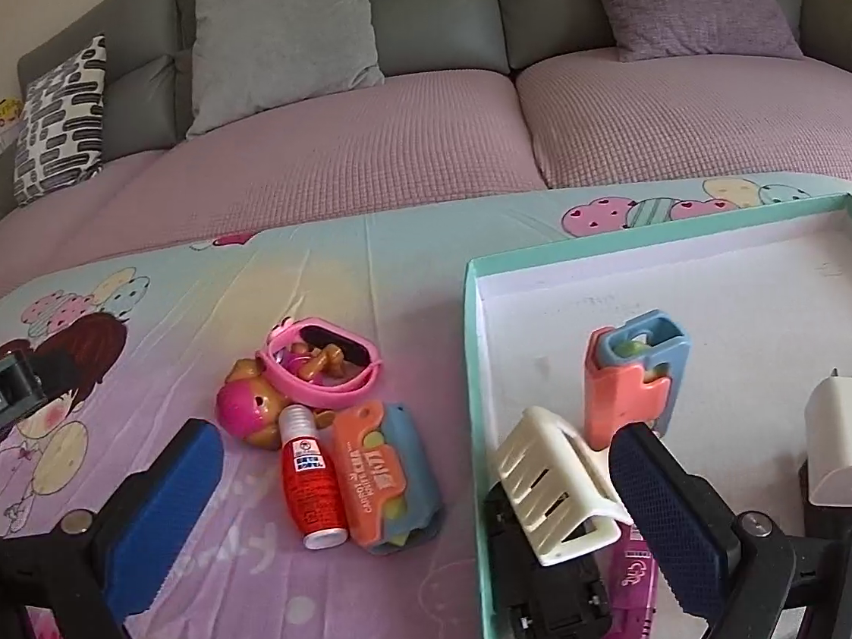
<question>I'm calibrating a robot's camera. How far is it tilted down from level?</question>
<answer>43°</answer>
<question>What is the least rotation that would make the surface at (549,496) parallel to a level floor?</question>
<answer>49°</answer>
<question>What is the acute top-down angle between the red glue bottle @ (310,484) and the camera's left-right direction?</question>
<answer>74°</answer>
